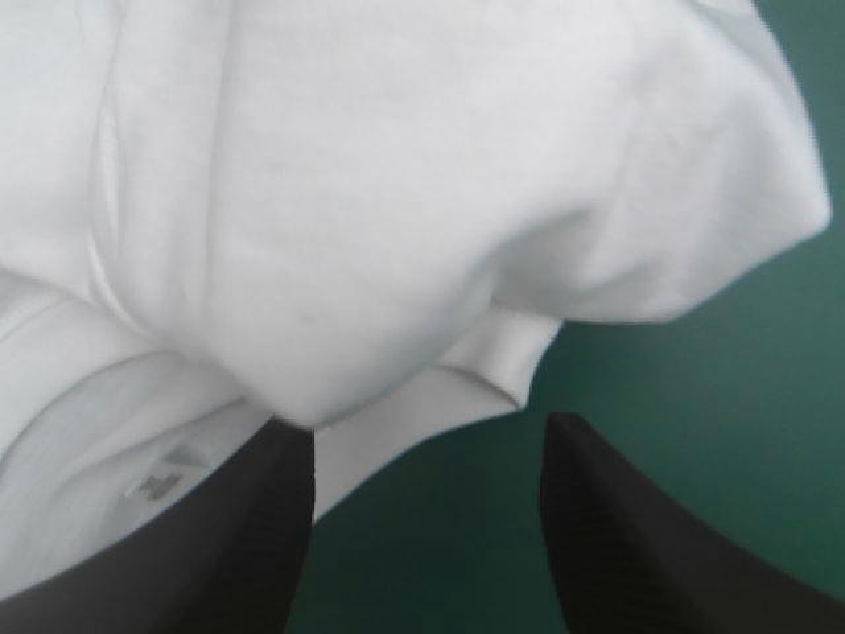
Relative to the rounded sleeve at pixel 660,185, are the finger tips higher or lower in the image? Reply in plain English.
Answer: The finger tips are lower in the image.
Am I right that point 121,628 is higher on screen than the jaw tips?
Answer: No.
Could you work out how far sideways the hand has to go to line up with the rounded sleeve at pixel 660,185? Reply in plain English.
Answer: The lateral offset of the rounded sleeve at pixel 660,185 from the gripper fingertips is 4 cm to the right.
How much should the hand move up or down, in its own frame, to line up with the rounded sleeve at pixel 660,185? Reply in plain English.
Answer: In the tool frame, the vertical correction needed to align with the rounded sleeve at pixel 660,185 is 5 cm up.
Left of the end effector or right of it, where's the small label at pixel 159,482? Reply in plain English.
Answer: The lateral correction needed for the small label at pixel 159,482 is to the left.
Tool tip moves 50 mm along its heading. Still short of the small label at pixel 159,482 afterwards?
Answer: No
